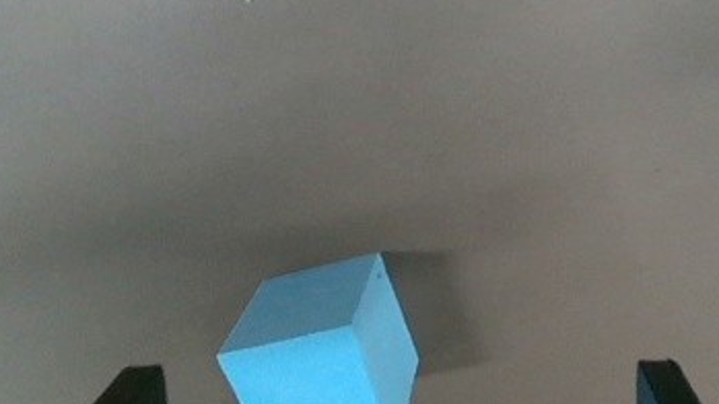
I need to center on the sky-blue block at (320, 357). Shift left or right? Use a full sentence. With the gripper as reference, the sky-blue block at (320, 357) sits to the left.
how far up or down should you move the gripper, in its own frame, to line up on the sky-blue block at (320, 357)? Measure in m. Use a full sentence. The up/down offset of the sky-blue block at (320, 357) from the tool axis, in the gripper frame, is 0.059 m down.
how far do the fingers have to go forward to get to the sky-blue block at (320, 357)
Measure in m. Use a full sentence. The fingertips would come level with the sky-blue block at (320, 357) after a forward move of 0.135 m.
